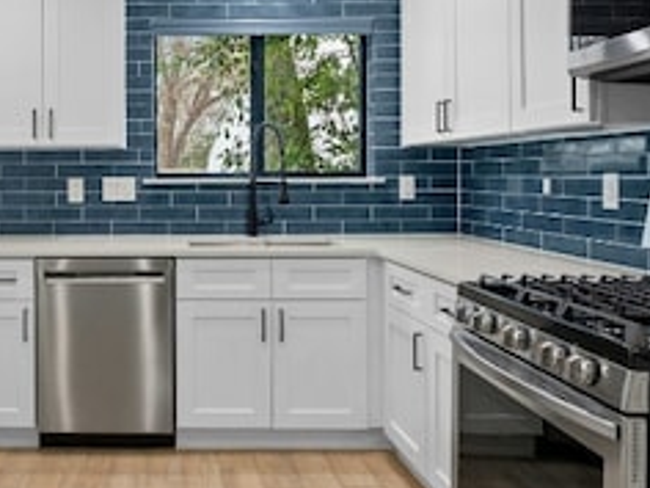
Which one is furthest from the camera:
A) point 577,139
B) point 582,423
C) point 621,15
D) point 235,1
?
point 235,1

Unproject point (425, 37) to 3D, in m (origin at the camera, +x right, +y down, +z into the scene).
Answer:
(0.42, -0.93, 3.85)

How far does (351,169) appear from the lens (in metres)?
4.37

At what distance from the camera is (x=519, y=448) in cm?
211

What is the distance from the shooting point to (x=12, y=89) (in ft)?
12.0

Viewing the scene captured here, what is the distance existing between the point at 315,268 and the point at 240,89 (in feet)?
3.60

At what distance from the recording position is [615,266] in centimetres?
307

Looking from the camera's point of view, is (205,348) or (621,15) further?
(205,348)

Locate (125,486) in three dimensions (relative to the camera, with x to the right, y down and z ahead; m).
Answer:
(-0.78, 0.93, 3.22)

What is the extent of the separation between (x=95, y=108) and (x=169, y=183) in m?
0.59

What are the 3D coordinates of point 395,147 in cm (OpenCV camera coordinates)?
(32, -49, 434)

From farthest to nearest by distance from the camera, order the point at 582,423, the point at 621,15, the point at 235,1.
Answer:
the point at 235,1 > the point at 621,15 > the point at 582,423

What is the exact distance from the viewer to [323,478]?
3471 mm

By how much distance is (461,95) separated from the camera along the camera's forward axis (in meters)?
3.44

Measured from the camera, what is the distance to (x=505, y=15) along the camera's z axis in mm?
2988

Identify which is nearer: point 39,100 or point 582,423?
point 582,423

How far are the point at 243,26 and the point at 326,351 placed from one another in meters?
1.65

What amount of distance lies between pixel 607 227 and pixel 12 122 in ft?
8.14

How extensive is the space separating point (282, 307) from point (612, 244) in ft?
4.29

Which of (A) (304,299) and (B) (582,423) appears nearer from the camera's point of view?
(B) (582,423)

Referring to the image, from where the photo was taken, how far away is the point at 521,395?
2032 mm

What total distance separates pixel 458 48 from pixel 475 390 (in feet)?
5.21

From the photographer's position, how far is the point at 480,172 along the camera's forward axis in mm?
4212
